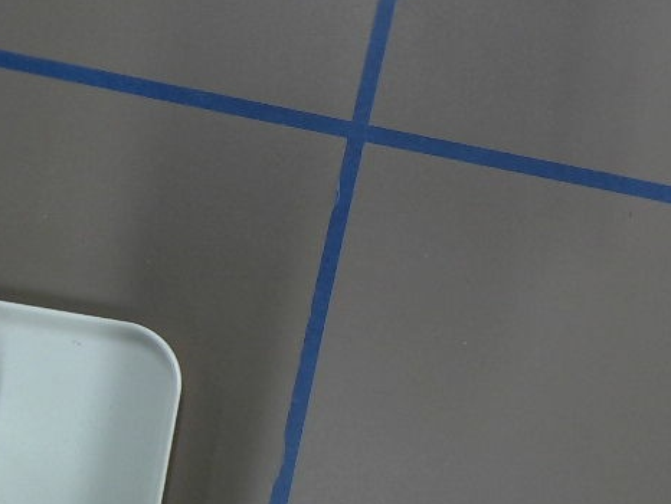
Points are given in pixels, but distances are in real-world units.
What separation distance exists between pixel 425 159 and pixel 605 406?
7.06 inches

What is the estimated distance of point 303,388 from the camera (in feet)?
1.264

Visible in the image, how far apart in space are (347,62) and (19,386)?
26.6 centimetres

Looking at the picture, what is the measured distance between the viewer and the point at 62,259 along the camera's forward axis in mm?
395

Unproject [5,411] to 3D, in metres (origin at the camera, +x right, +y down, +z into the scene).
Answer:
(-0.189, 0.091, 0.389)

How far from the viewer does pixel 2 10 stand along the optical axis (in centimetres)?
40.5

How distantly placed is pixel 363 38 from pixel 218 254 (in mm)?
153

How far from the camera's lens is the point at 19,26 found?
0.404 metres

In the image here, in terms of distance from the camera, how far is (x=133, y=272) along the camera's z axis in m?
0.393

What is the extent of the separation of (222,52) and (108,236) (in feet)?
0.414

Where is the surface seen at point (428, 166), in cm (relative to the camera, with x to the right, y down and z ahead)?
(5.5, -5.0, 38.9)

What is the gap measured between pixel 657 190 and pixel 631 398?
0.123 meters

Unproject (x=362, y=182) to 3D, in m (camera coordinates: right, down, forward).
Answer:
(0.016, -0.041, 0.390)

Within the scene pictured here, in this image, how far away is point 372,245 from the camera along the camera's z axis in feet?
1.273

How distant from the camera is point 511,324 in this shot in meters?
0.382

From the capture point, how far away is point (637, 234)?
38.2 centimetres

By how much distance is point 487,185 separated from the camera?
387 millimetres

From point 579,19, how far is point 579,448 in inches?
9.94
